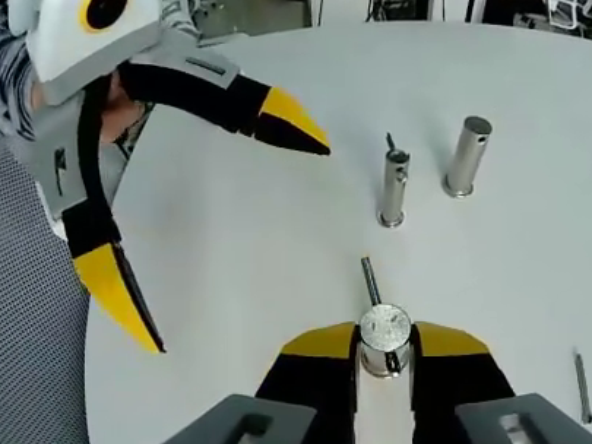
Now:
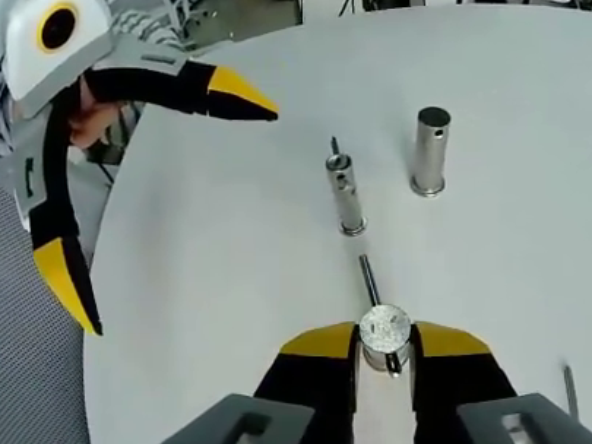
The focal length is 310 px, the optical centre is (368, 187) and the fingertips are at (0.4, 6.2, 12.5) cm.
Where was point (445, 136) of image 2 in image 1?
[485, 143]
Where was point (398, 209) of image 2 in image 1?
[426, 209]
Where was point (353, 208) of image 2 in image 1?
[394, 201]
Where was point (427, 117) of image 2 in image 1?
[473, 125]
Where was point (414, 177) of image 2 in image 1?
[446, 179]
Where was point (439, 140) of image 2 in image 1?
[479, 147]
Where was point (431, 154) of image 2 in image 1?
[469, 158]
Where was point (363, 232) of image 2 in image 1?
[399, 226]
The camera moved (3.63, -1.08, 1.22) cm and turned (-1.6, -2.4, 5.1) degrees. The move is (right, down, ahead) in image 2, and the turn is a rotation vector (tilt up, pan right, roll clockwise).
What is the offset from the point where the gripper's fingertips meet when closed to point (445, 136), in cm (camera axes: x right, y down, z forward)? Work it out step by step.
Same point in image 1: (485, 143)
Lens distortion: too large to triangulate
Depth: about 17.8 cm
Right of the camera: about 4.6 cm
Down from the camera: about -3.0 cm
From the fingertips = (right, down, depth) - fingertips = (4.6, -3.0, 17.8) - (0.4, 6.2, 12.5) = (4.2, -9.2, 5.3) cm
Would the fingertips close on that exact spot? no
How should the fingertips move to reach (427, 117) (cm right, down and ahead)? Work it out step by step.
Same point in image 1: (473, 125)
Lens distortion: too large to triangulate
Depth: about 17.6 cm
Right of the camera: about 3.5 cm
Down from the camera: about -4.1 cm
From the fingertips = (right, down, depth) - fingertips = (3.5, -4.1, 17.6) - (0.4, 6.2, 12.5) = (3.1, -10.3, 5.1) cm
Would the fingertips close on that exact spot? no
